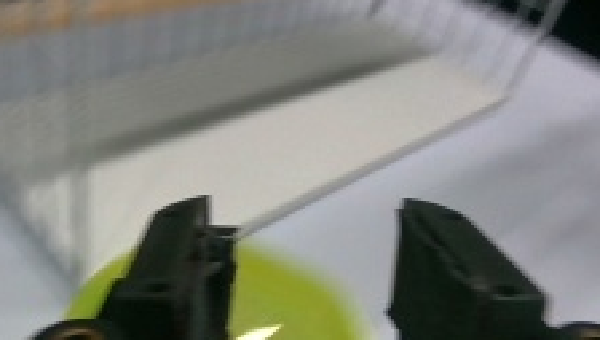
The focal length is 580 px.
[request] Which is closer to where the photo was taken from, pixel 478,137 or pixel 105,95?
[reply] pixel 105,95
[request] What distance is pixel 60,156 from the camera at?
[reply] 31.7 centimeters
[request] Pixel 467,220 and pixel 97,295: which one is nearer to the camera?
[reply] pixel 467,220
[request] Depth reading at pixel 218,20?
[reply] 53.1 centimeters
